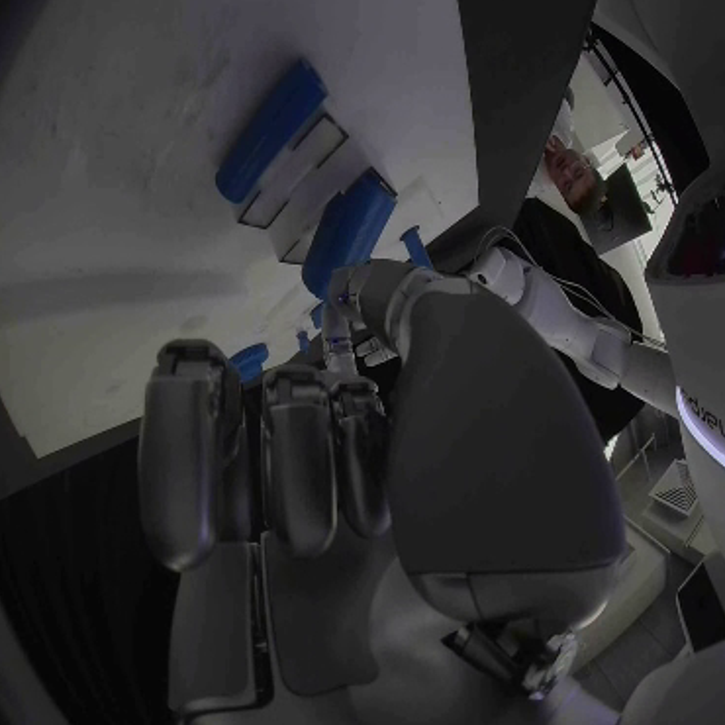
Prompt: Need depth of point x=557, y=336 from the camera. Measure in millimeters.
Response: 471 mm.

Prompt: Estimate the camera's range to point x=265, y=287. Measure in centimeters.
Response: 19.9 cm.

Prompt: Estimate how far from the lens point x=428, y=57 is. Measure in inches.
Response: 3.4 in.

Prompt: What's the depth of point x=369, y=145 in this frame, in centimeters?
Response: 12.5 cm.

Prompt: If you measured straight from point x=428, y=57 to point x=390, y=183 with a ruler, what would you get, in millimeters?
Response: 82 mm.

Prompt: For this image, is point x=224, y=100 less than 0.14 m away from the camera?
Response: Yep.

